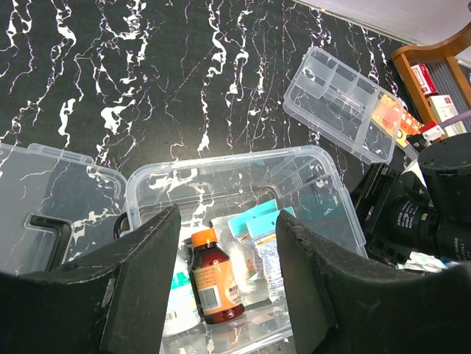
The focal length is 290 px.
[request] Scanning upward from the bottom edge of the image, which of the small white bottle at x=182, y=317 or the orange cap at x=207, y=236 do you hit last?
[reply] the orange cap
[request] If a tag for the gripper must sit beside it facing away from the small white bottle at x=182, y=317, should it go on the gripper's right or left side?
[reply] right
